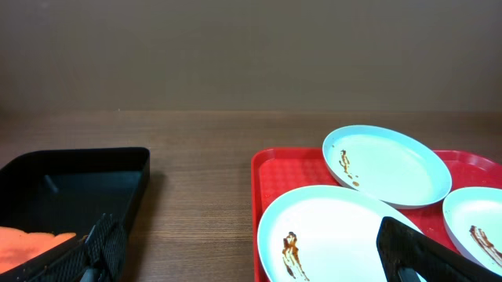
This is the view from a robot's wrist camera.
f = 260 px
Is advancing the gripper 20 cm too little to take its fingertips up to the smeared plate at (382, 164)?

yes

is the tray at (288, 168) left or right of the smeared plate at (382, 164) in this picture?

left

